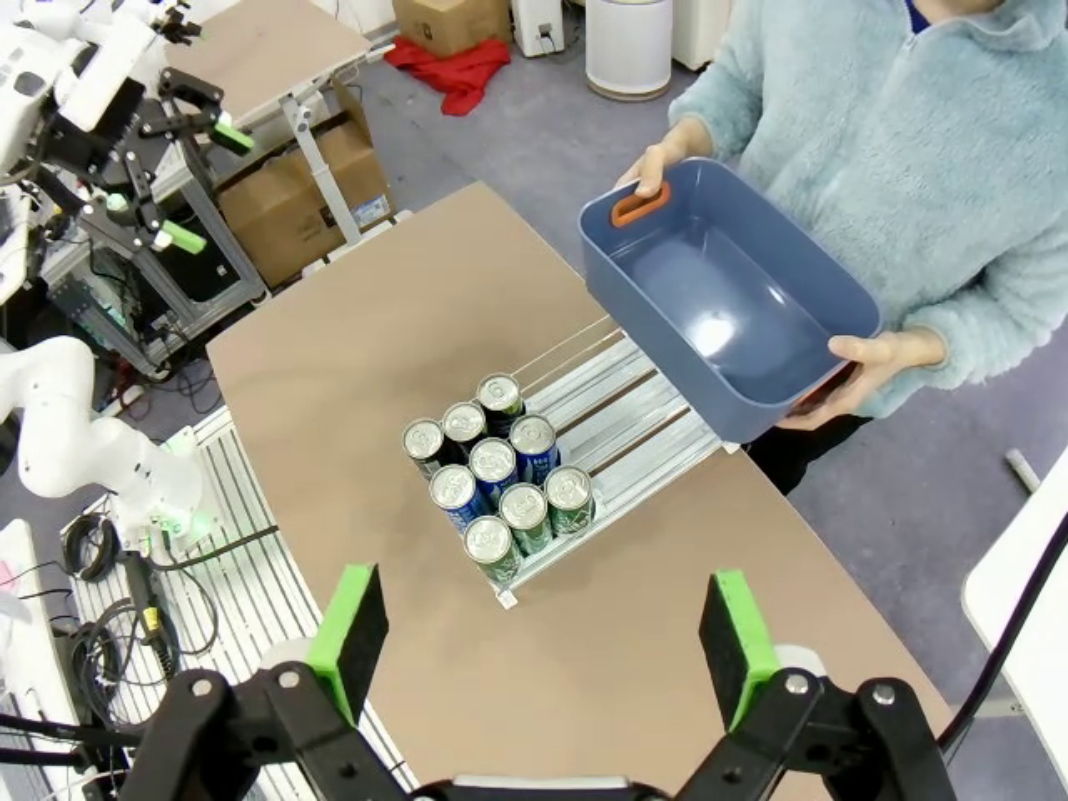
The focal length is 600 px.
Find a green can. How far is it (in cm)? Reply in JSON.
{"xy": [524, 508], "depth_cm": 63.9}
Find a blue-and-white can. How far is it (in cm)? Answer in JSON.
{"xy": [454, 491], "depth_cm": 65.3}
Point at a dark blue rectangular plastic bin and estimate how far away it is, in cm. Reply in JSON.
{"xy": [706, 274], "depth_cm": 64.3}
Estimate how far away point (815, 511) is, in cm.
162.4
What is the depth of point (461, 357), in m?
0.90
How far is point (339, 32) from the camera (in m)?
1.60
